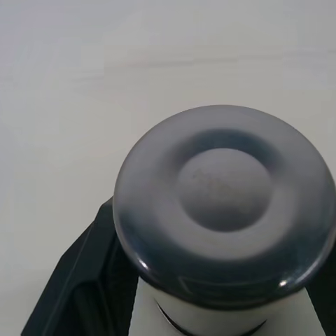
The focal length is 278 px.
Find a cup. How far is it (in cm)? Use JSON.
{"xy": [226, 202], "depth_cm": 6.1}
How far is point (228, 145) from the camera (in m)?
0.066
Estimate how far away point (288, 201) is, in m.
0.060
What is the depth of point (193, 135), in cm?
6.8
